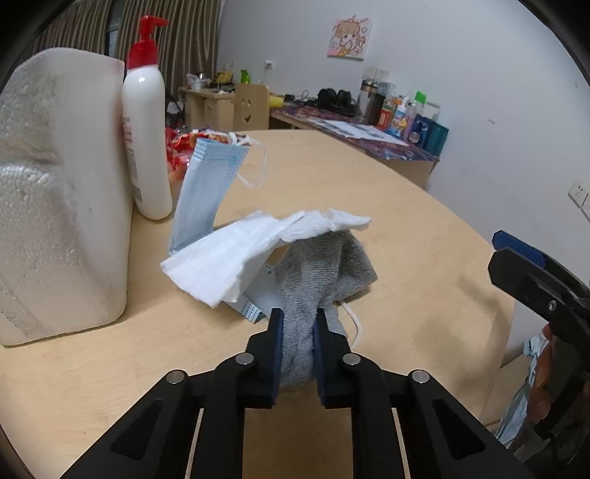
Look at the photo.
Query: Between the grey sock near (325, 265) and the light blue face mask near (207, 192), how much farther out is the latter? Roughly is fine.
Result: approx. 3 cm
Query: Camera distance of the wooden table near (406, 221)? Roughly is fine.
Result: approx. 27 cm
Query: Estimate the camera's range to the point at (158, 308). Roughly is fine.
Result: approx. 13 cm
